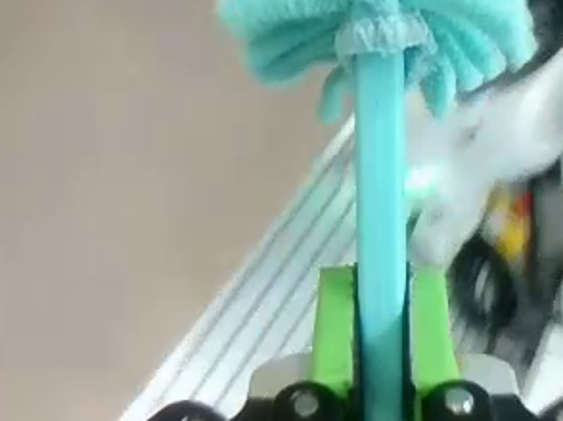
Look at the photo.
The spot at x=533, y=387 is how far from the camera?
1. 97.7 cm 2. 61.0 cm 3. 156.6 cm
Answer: 1
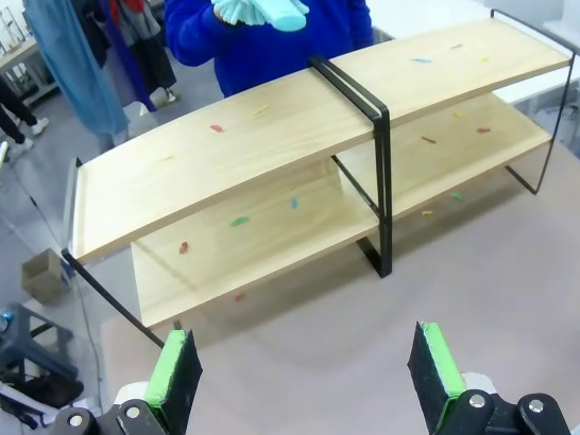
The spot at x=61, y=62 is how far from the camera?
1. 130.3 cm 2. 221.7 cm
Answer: 2
